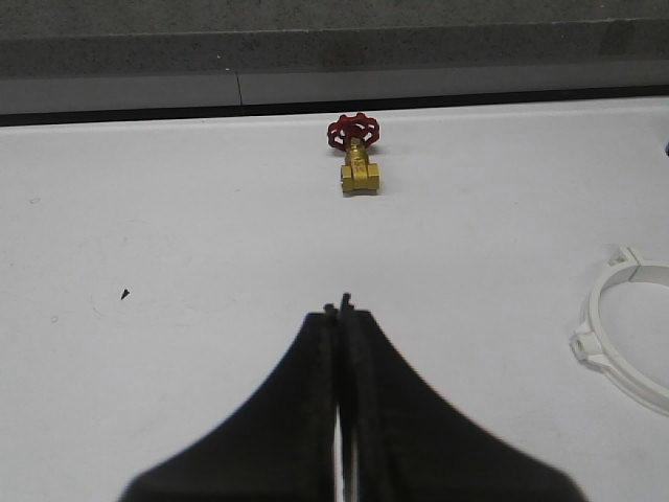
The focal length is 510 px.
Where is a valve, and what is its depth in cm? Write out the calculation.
Pixel: (351, 135)
Opposite edges: (353, 116), (353, 191)
Apparent size = 191 - 116 = 75 px
Physical size ~ 7.2 cm
Distance = focal length * physical size / apparent size = 510 * 7.2 / 75 = 49.0 cm
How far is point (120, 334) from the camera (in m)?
0.380
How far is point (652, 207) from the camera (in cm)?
46.4
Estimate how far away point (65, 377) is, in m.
0.358
